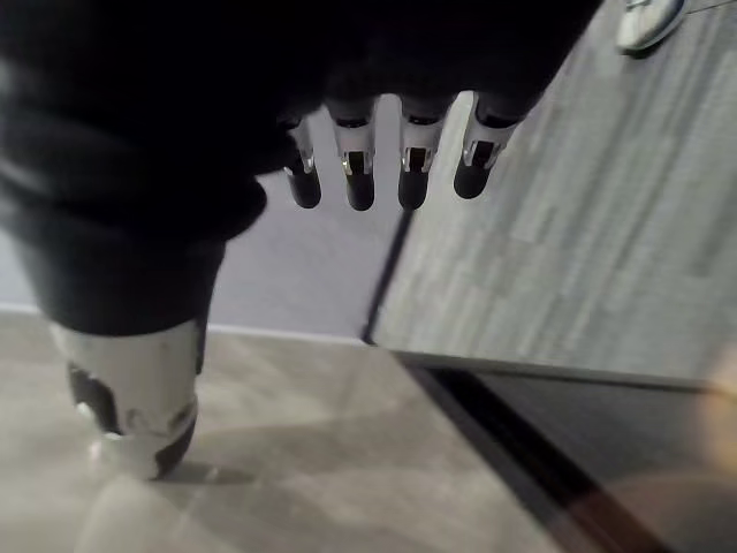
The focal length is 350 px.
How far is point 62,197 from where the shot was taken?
50 millimetres

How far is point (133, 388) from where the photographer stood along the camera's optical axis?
0.079 metres

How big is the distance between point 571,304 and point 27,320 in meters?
0.813

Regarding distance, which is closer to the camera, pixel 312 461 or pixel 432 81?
pixel 432 81

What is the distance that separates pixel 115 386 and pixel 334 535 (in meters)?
0.065

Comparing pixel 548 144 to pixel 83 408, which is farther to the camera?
pixel 548 144

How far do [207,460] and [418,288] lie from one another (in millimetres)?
1088

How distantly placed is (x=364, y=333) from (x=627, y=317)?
3.147 feet

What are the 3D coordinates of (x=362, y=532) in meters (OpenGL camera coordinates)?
(0.001, -0.065, -0.092)

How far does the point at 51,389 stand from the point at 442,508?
13.3 centimetres

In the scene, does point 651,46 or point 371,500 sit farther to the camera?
point 651,46

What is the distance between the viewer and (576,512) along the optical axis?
128mm

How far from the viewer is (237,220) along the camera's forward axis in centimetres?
6.3

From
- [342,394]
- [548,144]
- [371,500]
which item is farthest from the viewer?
[548,144]

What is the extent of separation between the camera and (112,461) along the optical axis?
91 millimetres

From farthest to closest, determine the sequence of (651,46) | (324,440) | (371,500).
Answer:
(651,46) > (324,440) > (371,500)

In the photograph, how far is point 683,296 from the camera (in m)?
0.562

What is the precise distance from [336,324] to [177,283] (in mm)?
1423

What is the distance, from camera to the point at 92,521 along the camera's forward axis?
0.250ft

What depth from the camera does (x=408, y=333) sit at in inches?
46.31

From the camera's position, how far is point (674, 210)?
0.588 meters

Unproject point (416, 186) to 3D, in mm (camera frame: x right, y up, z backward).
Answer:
(29, 51, -174)

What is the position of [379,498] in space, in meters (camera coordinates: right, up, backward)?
(0.006, -0.064, -0.106)
